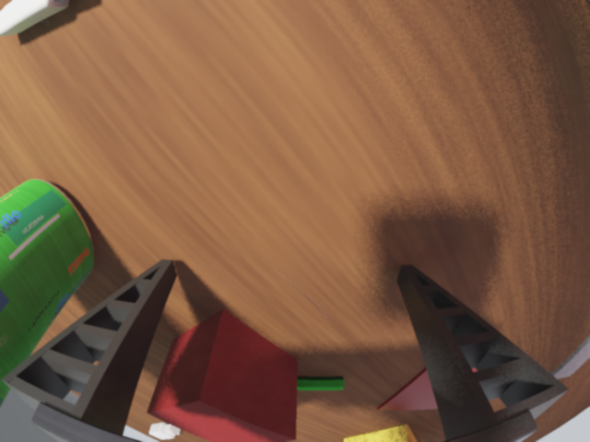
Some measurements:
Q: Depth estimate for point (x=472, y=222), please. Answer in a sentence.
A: That's 0.093 m.
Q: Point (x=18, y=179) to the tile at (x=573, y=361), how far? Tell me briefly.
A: Straight line: 0.462 m.
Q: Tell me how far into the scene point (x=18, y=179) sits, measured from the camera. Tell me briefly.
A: Close to 0.086 m.
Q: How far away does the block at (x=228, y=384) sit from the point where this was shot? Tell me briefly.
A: Roughly 0.092 m.
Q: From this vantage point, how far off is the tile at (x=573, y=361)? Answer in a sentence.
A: The camera is 0.166 m from the tile at (x=573, y=361).
